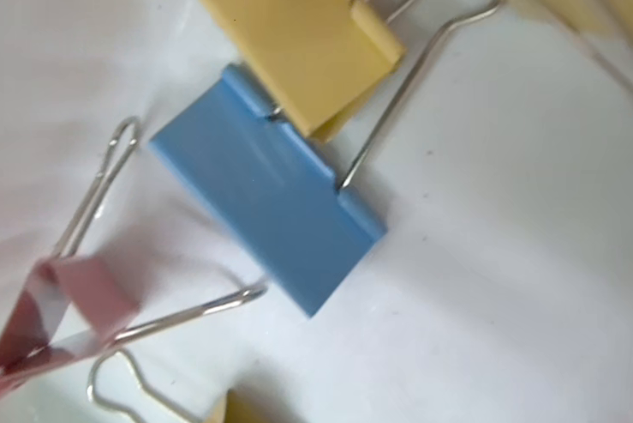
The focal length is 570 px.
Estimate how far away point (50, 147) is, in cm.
13.1
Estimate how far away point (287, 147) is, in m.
0.132
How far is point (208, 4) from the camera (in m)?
0.110
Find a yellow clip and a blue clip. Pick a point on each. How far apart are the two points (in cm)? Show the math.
Yellow clip: at (316, 45), depth ≈ 11.3 cm
Blue clip: at (230, 149), depth ≈ 13.0 cm
Difference in the image plane ≈ 2.7 cm
Depth difference = 13.0 − 11.3 = 1.7 cm
Straight-line distance = √(difference in the image plane² + depth difference²) = √(2.7² + 1.7²) = 3.2 cm
